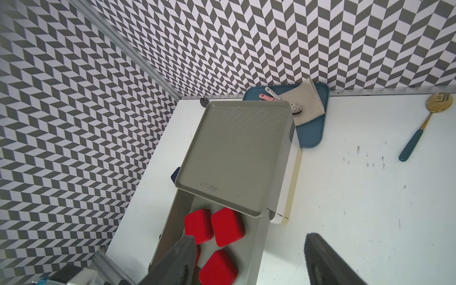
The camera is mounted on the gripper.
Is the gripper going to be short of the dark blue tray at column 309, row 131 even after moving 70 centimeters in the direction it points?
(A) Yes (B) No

(B)

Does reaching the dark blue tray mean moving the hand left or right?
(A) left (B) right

(B)

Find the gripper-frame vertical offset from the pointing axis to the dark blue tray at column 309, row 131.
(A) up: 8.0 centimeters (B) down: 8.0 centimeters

(B)

